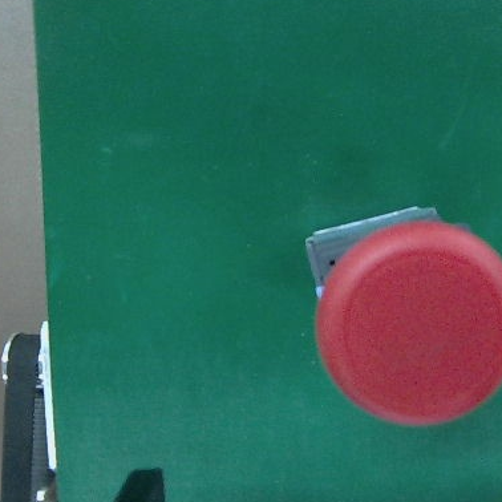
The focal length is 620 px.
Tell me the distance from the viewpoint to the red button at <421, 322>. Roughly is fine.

14 cm.

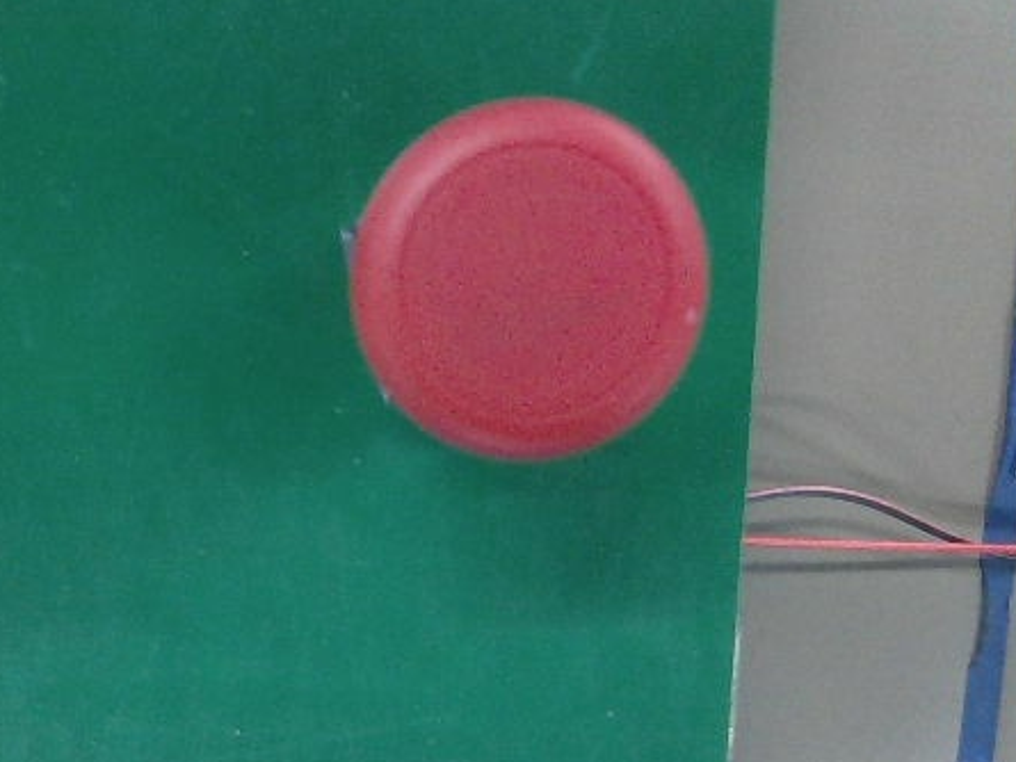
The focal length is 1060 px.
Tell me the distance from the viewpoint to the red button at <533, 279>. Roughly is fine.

16 cm.

